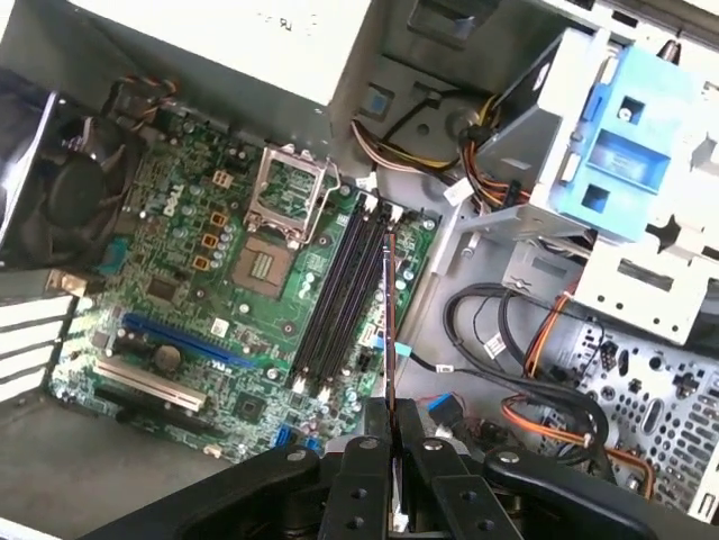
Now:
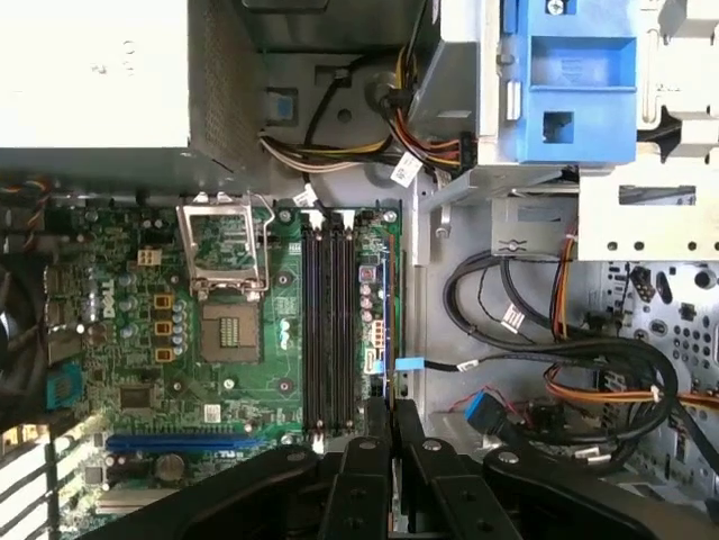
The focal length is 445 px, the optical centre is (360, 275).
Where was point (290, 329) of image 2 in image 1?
[312, 283]
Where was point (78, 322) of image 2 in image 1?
[140, 209]
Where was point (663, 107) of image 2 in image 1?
[672, 215]
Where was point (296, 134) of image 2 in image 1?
[379, 128]
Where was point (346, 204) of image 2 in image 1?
[397, 200]
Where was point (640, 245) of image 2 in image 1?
[620, 306]
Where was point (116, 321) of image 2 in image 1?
[172, 220]
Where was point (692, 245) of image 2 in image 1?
[656, 321]
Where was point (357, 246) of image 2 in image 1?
[393, 238]
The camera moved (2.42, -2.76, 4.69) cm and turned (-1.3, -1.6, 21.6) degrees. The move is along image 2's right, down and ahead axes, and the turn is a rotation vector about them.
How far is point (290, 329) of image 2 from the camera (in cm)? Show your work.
In image 1: (312, 283)
Lens distortion: small
Without the rotation = (312, 283) rotated by (1.3, 1.6, -21.6) degrees = (329, 288)
Shift in y = 288 - 329 = -41 px
Pixels from centre = 288 - 275 = 13 px
Depth = (focal length * move down - pixels from centre * move ahead) / shift = (445 * (-2.76) - 13 * 4.69) / (-41) = (-1228.2 - 60.97) / (-41) = -1289.17 / (-41) = 31.4 cm
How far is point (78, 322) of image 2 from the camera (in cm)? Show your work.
In image 1: (140, 209)
Lens distortion: small
Without the rotation = (140, 209) rotated by (1.3, 1.6, -21.6) degrees = (144, 282)
Shift in x = 144 - 78 = 66 px
Pixels from centre = 144 - 360 = -216 px
Depth = (focal length * move right - pixels from centre * move ahead) / shift = (445 * 2.42 - (-216) * 4.69) / 66 = (1076.9 - (-1013.04)) / 66 = 2089.94 / 66 = 31.7 cm
